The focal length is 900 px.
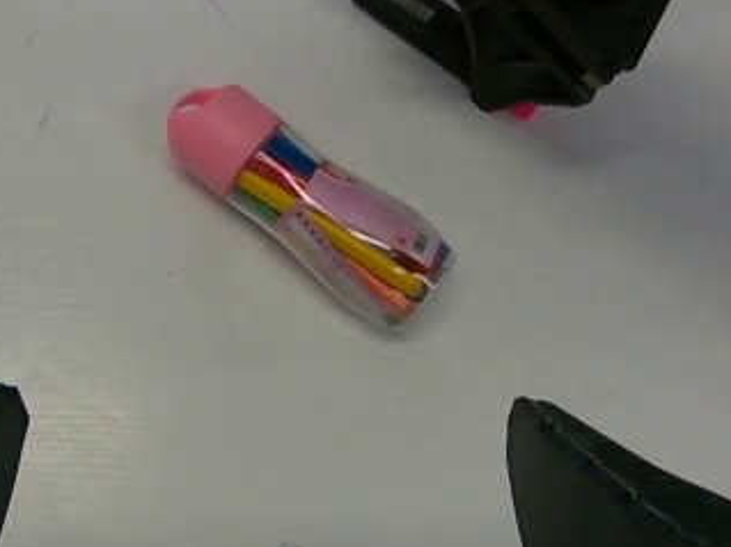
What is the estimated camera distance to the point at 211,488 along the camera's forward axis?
0.363 metres

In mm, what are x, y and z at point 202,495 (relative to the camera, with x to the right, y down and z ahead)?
(-67, 91, 361)

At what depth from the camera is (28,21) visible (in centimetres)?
39.3

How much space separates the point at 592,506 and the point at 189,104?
0.298 meters

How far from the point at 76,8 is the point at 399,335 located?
0.679 ft

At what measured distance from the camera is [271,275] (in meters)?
0.394

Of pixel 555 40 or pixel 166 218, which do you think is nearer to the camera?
pixel 555 40

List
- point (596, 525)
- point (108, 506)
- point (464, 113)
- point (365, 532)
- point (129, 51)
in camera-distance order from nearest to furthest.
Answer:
point (596, 525)
point (108, 506)
point (365, 532)
point (129, 51)
point (464, 113)

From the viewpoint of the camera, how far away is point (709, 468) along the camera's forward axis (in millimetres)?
431

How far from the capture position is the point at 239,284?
1.276 ft

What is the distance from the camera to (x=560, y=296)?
432 mm

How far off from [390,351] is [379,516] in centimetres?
7.2

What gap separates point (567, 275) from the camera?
436 mm

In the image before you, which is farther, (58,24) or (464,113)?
(464,113)

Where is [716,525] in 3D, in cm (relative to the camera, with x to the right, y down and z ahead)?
(3.5, 2.6, 9.3)

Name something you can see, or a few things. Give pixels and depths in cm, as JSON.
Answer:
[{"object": "packet", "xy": [308, 209], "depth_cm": 36.6}]

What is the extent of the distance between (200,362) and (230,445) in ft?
0.121

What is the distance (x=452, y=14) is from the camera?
0.441m
